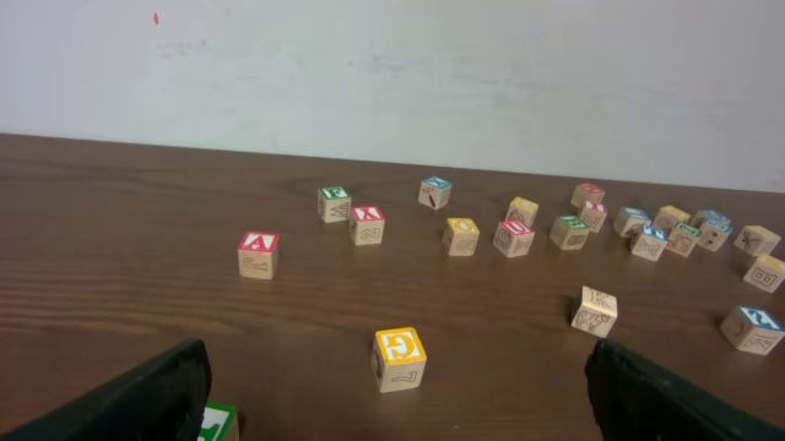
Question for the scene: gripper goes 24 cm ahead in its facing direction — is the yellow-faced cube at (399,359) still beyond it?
no
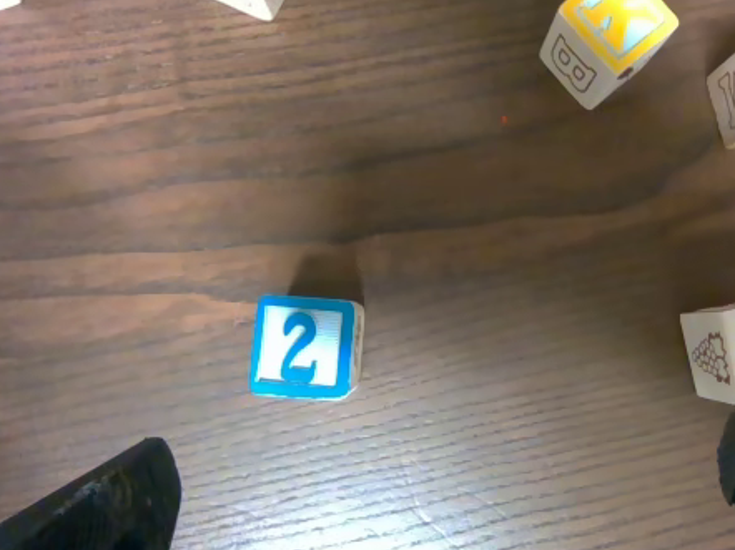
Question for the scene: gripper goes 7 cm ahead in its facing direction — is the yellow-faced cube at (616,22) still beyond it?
yes
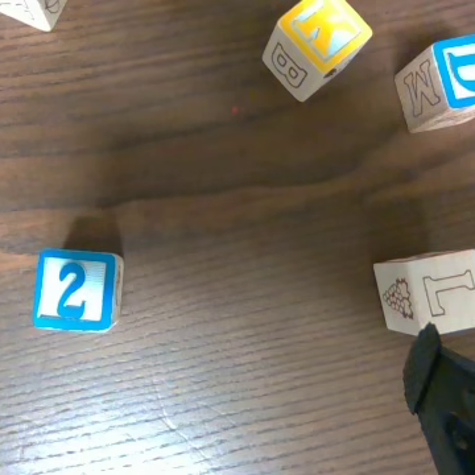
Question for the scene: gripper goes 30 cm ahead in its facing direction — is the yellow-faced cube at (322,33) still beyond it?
no
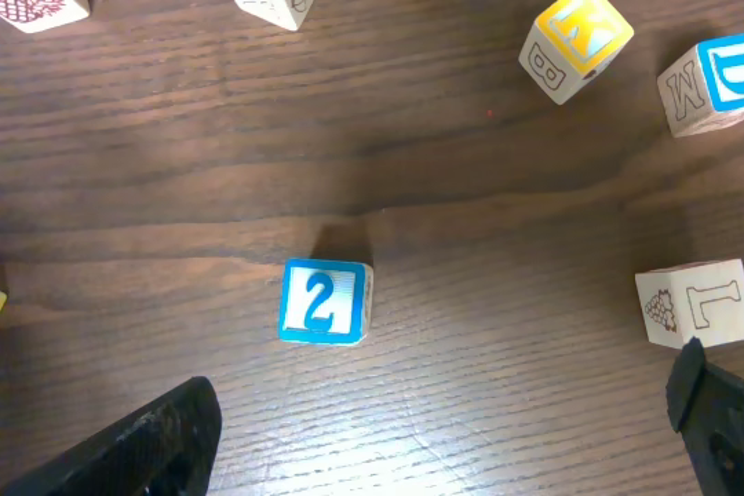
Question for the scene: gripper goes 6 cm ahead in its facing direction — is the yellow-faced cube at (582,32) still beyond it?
yes
